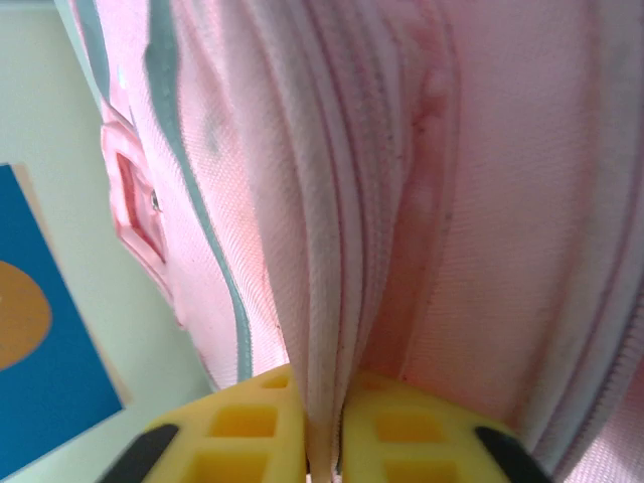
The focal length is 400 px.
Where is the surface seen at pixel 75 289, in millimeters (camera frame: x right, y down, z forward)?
(-373, 73, 600)

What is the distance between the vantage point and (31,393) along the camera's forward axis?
0.564 m

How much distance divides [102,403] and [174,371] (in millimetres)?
116

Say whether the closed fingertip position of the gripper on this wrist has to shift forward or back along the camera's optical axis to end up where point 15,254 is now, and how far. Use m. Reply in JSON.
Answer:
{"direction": "forward", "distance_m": 0.464}

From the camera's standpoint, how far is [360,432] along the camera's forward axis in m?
0.062

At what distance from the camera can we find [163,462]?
0.179 ft

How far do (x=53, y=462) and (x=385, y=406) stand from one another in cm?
71.3

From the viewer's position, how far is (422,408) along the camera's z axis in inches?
2.75

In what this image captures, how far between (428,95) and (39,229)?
664 mm

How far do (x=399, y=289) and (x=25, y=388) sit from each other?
0.681 metres

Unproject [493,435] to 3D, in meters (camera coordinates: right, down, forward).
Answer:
(0.027, 0.030, 0.061)

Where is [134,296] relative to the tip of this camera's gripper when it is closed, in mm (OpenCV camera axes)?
(-307, 56, 553)

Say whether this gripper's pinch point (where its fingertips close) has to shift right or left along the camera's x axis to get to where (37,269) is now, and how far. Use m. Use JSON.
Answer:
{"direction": "left", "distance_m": 0.414}

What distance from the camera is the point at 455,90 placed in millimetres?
68

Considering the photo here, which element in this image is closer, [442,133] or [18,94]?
[442,133]

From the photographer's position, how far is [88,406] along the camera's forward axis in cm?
60.5

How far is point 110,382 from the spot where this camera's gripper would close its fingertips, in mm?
656

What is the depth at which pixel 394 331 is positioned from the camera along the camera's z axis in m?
0.081

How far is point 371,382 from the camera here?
0.078 meters

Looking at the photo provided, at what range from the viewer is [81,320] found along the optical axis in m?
0.602

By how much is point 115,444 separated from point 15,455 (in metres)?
0.127

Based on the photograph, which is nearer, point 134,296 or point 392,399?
point 392,399

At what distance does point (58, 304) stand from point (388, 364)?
0.649 meters

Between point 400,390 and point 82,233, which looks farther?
point 82,233

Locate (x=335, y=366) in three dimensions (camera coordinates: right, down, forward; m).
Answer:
(0.003, 0.022, 0.071)
